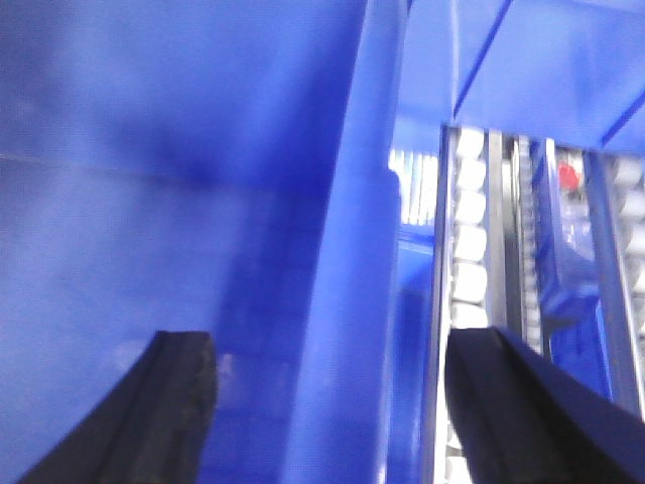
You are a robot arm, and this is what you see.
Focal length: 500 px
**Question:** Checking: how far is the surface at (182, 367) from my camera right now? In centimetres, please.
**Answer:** 9.8 cm

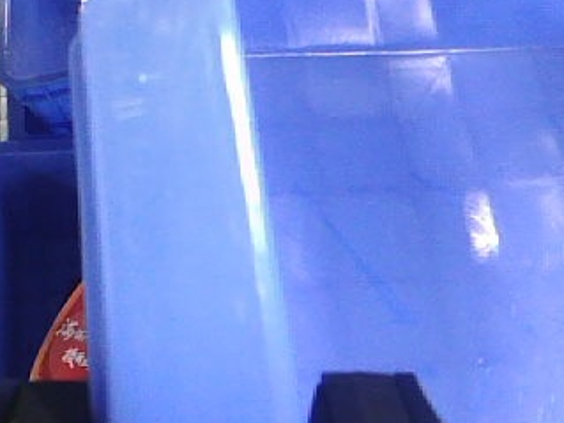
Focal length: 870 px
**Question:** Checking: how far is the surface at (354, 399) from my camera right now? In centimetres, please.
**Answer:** 9.7 cm

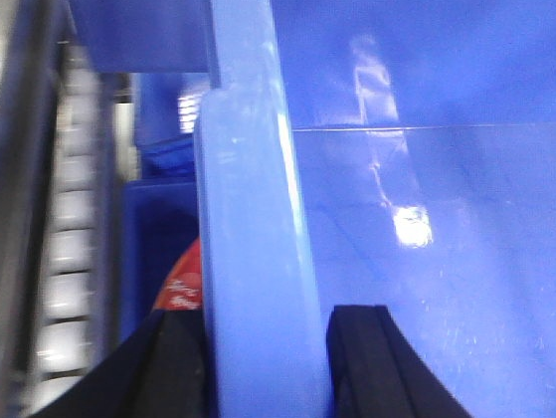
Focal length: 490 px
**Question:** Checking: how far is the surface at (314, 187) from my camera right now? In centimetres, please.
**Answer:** 31.3 cm

